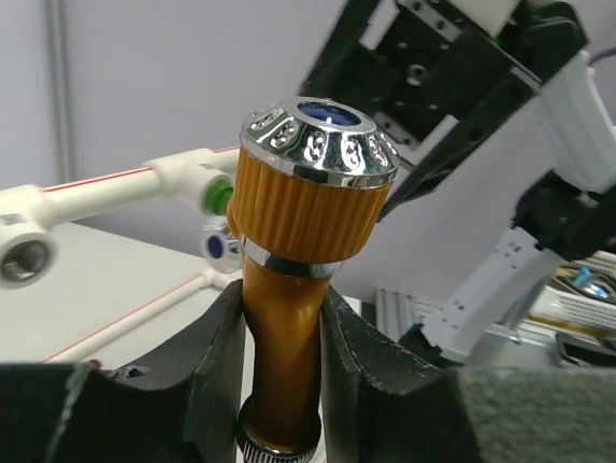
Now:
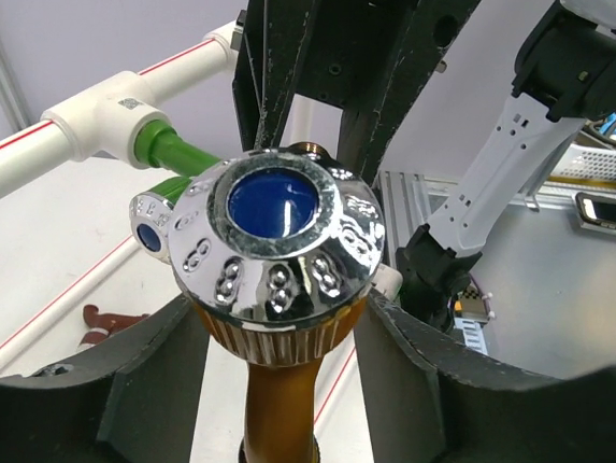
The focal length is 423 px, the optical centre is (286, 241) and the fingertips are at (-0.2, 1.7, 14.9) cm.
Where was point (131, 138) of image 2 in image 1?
[204, 189]
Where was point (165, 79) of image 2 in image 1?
[231, 158]
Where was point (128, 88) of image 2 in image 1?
[206, 158]
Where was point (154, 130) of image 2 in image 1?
[221, 187]
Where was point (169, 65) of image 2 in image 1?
[234, 150]
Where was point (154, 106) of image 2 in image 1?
[222, 171]
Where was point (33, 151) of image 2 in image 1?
[132, 185]
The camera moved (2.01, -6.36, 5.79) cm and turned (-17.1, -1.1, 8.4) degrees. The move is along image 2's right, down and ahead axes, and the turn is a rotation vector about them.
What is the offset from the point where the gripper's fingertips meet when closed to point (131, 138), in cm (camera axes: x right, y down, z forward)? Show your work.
Same point in image 1: (204, 189)
Lens distortion: small
Without the rotation = (204, 189) rotated by (17.1, 1.1, -8.4) degrees = (189, 66)
Disparity in y = 66 − 138 = -72 px
Pixels from centre = 66 − 241 = -175 px
Depth = (focal length × move down − pixels from centre × move ahead) ÷ disparity = (423 × (-6.36) − (-175) × 5.79) ÷ (-72) = (-2690.28 − (-1013.25)) ÷ (-72) = -1677.03 ÷ (-72) = 23.3 cm
Right of the camera = (x − centre x) × depth ÷ focal length = (131 − 286) × 23.3 ÷ 423 = -8.5 cm
Down from the camera = (y − centre y) × depth ÷ focal length = (138 − 241) × 23.3 ÷ 423 = -5.7 cm
Offset = (right, down, depth) − fingertips = (-8.5, -5.7, 23.3) − (-0.2, 1.7, 14.9) = (-8.3, -7.4, 8.4) cm
Between the fingers? no
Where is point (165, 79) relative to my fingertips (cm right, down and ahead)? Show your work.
Same point in image 1: (231, 158)
Lens distortion: small
Without the rotation = (231, 158) rotated by (17.1, 1.1, -8.4) degrees = (211, 25)
Disparity in y = 25 − 79 = -54 px
Pixels from centre = 25 − 241 = -216 px
Depth = (focal length × move down − pixels from centre × move ahead) ÷ disparity = (423 × (-6.36) − (-216) × 5.79) ÷ (-54) = (-2690.28 − (-1250.64)) ÷ (-54) = -1439.64 ÷ (-54) = 26.7 cm
Right of the camera ≈ -7.8 cm
Down from the camera ≈ -10.3 cm
Offset = (right, down, depth) − fingertips = (-7.8, -10.3, 26.7) − (-0.2, 1.7, 14.9) = (-7.6, -12.0, 11.8) cm
Between the fingers? no
